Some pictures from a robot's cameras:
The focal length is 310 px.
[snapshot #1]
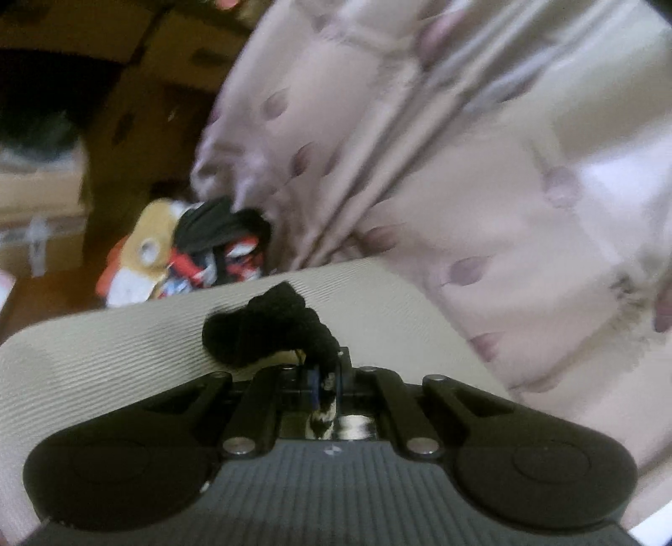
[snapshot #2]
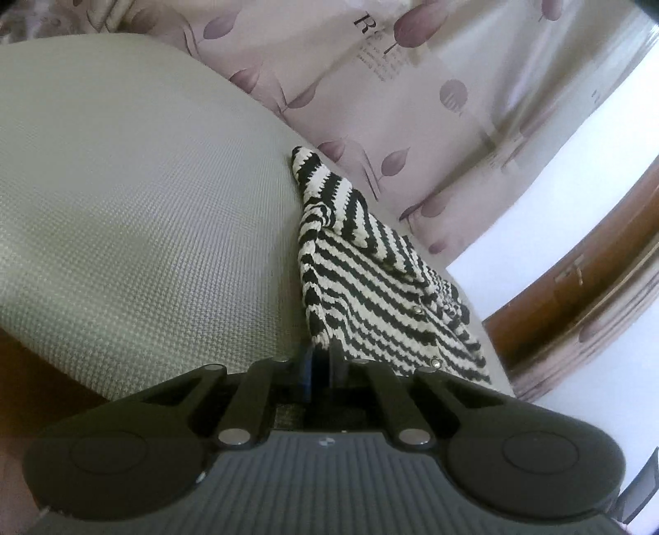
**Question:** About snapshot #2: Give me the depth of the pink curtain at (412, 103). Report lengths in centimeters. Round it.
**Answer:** 58cm

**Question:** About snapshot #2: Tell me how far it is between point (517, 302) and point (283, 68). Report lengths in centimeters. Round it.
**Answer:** 113cm

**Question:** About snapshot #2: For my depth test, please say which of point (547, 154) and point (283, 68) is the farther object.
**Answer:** point (547, 154)

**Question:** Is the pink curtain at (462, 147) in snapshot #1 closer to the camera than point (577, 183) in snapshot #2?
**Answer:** yep

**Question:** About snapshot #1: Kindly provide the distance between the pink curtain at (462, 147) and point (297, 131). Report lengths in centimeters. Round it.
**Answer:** 35cm

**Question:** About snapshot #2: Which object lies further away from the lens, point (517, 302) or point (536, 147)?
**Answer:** point (517, 302)

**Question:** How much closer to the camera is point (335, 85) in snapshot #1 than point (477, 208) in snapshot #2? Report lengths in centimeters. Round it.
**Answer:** 23cm

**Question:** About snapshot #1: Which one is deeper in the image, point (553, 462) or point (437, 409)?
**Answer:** point (437, 409)

